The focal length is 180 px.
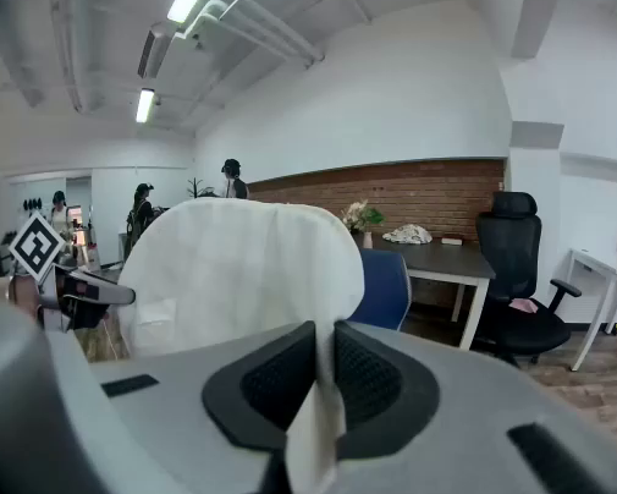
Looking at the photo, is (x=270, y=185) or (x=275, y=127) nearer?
(x=275, y=127)

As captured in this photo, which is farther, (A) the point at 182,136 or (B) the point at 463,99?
(A) the point at 182,136

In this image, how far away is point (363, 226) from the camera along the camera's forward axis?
3.526 ft

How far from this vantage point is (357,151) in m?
1.547

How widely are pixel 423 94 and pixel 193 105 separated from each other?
404.8cm

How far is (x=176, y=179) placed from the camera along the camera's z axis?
380.3cm

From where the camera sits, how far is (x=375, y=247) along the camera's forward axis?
123.7 centimetres

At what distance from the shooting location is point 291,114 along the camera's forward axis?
1.933 metres

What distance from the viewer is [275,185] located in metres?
2.546

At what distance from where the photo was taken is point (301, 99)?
70.79 inches

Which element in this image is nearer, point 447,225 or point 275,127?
point 447,225

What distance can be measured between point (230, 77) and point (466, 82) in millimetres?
3168

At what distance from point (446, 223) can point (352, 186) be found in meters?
0.978

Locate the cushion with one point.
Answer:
(243, 272)

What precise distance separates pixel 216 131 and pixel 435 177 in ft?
13.030

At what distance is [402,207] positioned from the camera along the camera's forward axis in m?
1.534

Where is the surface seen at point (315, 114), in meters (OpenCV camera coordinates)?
(0.058, -1.447, 1.723)

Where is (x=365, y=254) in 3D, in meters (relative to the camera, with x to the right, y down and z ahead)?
(0.308, 0.045, 0.962)
